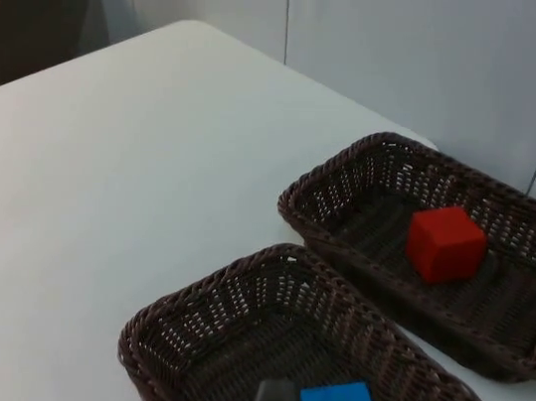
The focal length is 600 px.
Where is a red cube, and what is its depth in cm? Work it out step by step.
Pixel: (445, 240)
Edges: (405, 250), (485, 239)
Size in the image = sqrt((485 - 405)^2 + (250 - 239)^2) = 81 px
True size: about 7.5 cm
Depth = focal length * true size / size in the image = 600 * 7.5 / 81 = 55.6 cm
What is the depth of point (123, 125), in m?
0.782
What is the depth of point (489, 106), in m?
0.693
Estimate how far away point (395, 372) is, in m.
0.477
